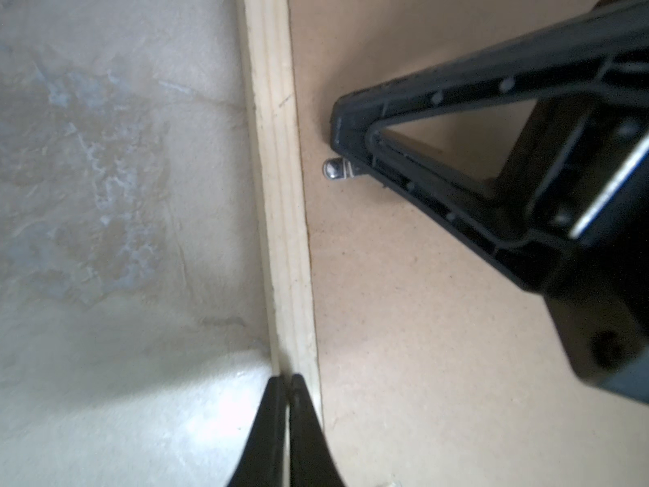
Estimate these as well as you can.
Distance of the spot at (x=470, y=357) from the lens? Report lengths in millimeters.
Maybe 151 millimeters.
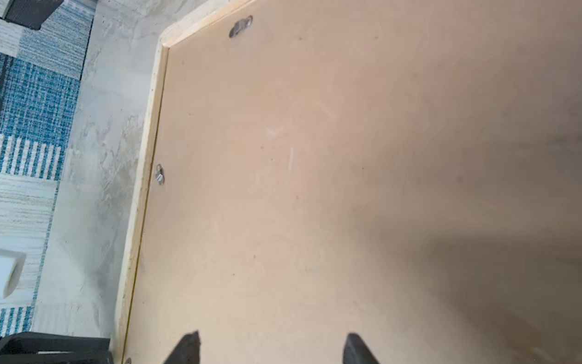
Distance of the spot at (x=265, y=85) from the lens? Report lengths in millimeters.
Maybe 211 millimeters.
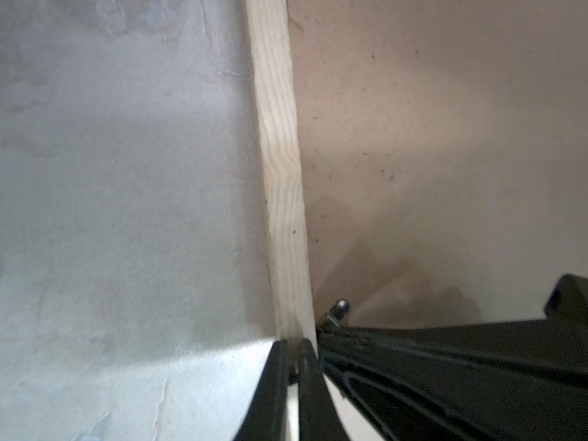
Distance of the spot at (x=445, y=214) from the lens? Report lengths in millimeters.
Maybe 124 millimeters.
